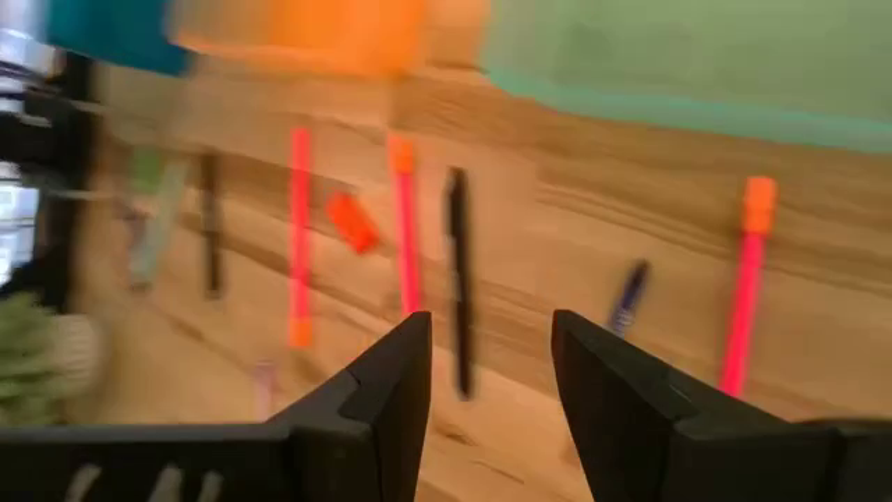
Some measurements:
Operator: Left or right of the claw is the pink pen seen at 397,144?
Robot: left
Operator: Left or right of the claw is the pink pencil seen at 298,332?
Robot: left
Operator: Could you work out how far sideways the hand has to go to line up with the black pen seen at 460,232 (millimeters)?
Robot: left: 7 millimetres
Operator: Identify whether the end effector should move up or down in the wrist image to point at the pink pencil seen at 298,332.
Robot: down
Operator: The pink pen seen at 397,144 — how far ahead of the fingertips along the approach axis (millimeters)?
Robot: roughly 223 millimetres
Operator: remaining fingertip advance to the pink pencil seen at 298,332 (millimeters)?
Robot: roughly 218 millimetres
Operator: Estimate how much forward motion is left before the fingertips draw even with the black pen seen at 460,232. Report lengths in millimeters.
Robot: roughly 178 millimetres
